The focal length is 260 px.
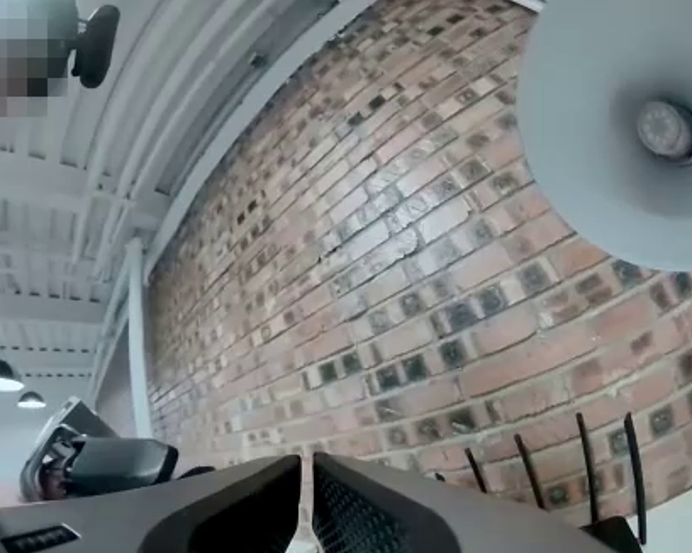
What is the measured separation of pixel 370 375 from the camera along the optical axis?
0.56 metres

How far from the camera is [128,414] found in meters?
1.76

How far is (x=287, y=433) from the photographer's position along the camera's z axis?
0.64 m

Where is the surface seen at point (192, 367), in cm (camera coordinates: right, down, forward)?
(-73.2, 41.7, 103.3)

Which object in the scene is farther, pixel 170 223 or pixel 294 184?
pixel 170 223

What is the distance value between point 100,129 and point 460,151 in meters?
1.80

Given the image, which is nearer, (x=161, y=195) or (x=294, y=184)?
(x=294, y=184)

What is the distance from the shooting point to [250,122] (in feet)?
3.76

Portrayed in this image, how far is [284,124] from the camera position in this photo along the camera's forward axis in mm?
971

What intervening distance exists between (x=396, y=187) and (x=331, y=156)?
10.50 inches

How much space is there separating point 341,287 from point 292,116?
2.471 feet

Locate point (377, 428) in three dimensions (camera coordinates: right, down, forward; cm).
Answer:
(7.9, 33.6, 51.3)

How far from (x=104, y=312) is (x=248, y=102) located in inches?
126.62

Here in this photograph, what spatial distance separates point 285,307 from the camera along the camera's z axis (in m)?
0.75

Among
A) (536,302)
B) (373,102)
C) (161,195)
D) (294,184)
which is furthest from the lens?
(161,195)

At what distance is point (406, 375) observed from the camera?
20.20 inches

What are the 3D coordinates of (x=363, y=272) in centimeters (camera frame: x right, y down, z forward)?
(4.3, -1.1, 62.8)

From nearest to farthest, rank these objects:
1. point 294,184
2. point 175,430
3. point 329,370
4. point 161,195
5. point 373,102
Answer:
point 329,370, point 373,102, point 294,184, point 175,430, point 161,195

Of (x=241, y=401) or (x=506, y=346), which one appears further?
(x=241, y=401)

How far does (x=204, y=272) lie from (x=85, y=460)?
46.05 inches

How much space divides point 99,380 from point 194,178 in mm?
4490

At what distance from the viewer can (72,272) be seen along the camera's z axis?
160.9 cm

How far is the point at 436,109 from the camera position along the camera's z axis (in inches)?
24.00
